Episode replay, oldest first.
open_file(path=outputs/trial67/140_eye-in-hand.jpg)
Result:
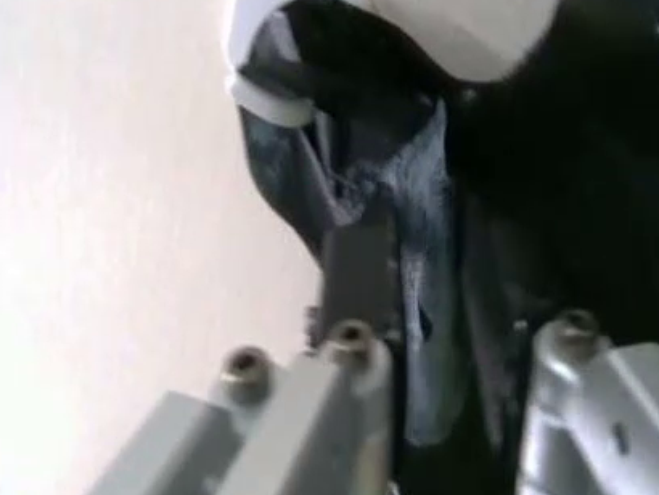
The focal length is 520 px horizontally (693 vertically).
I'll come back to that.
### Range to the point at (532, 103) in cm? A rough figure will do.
14 cm.

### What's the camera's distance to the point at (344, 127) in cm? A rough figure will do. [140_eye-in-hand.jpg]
15 cm.

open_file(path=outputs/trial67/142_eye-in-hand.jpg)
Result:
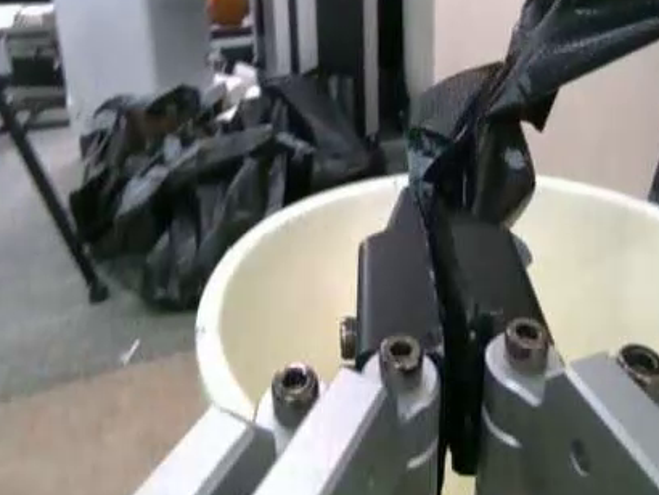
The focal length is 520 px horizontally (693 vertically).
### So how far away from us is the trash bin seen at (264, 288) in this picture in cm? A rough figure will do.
28 cm.

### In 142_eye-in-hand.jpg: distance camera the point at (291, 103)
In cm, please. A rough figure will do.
105 cm.

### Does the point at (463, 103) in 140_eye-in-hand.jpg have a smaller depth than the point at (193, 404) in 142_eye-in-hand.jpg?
Yes.

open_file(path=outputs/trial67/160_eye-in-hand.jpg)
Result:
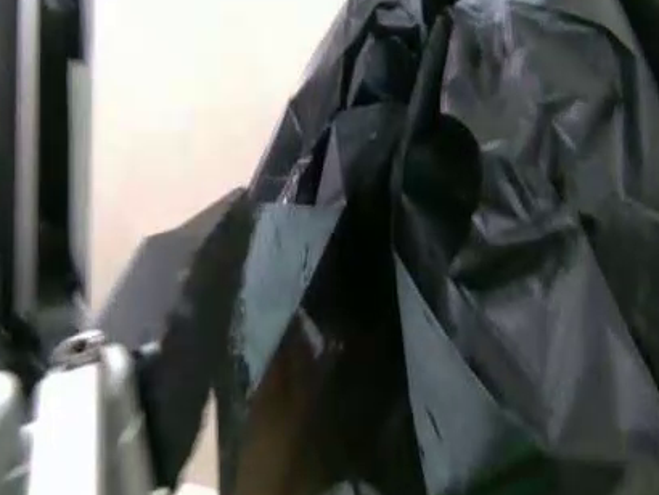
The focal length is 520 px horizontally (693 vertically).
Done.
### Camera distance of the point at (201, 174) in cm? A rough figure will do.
58 cm.

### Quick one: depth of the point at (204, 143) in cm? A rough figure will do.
58 cm.

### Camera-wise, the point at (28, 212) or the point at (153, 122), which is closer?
The point at (153, 122).

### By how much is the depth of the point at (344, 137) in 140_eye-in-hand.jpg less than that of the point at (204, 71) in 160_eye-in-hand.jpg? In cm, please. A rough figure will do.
42 cm.

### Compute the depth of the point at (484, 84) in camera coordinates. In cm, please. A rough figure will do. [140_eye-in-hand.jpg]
14 cm.

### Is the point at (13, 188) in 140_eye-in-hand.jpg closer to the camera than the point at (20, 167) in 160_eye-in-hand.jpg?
Yes.

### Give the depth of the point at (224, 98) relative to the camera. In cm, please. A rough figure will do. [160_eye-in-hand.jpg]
55 cm.

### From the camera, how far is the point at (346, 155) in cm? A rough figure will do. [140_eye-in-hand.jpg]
15 cm.

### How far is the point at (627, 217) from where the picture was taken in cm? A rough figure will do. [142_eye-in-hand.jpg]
29 cm.

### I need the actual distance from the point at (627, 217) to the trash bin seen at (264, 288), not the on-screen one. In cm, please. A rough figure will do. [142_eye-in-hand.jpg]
21 cm.

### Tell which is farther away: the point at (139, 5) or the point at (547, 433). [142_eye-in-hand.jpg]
The point at (139, 5).

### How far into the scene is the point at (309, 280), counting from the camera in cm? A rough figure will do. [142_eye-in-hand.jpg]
32 cm.

